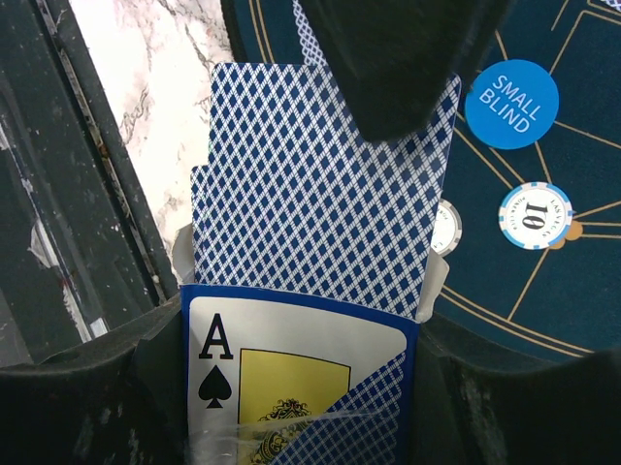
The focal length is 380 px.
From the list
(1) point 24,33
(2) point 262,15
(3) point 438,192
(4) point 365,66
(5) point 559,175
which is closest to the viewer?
(4) point 365,66

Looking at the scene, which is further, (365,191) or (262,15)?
(262,15)

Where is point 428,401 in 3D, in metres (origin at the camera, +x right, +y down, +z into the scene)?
(0.025, 0.037, 0.083)

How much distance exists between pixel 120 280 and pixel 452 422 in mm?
282

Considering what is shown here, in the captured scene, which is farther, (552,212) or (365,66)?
(552,212)

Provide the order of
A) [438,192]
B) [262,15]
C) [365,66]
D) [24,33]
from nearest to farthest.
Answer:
[365,66] → [438,192] → [262,15] → [24,33]

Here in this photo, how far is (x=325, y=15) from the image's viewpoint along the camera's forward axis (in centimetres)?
6.1

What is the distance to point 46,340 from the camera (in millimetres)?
305

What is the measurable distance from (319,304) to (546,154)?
194mm

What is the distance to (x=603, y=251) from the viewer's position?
220mm

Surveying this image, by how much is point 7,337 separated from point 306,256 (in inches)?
13.40

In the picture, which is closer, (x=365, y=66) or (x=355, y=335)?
(x=365, y=66)

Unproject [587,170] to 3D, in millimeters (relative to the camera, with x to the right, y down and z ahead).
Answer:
(158, -37, 217)

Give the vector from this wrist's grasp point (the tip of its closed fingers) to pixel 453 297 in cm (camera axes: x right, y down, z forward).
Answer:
(9.4, 2.0, 9.0)

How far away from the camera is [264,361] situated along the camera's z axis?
10.3 cm

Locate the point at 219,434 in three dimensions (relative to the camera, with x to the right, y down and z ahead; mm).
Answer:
(-26, 56, 106)

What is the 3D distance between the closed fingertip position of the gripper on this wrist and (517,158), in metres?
0.161

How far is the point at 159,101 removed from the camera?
0.874ft

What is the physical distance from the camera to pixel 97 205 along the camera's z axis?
0.941ft

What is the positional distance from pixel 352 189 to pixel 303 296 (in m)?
0.031

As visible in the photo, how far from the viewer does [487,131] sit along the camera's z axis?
220mm

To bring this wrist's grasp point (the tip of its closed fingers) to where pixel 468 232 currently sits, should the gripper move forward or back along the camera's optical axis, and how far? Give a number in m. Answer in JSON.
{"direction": "forward", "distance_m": 0.084}

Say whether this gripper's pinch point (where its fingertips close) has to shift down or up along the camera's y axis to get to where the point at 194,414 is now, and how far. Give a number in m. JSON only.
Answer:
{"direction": "down", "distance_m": 0.031}

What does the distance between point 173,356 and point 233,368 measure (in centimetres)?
1.6

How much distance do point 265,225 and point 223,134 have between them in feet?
0.086

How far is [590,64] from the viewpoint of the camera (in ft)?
0.691

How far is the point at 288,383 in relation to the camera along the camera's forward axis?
0.338 feet
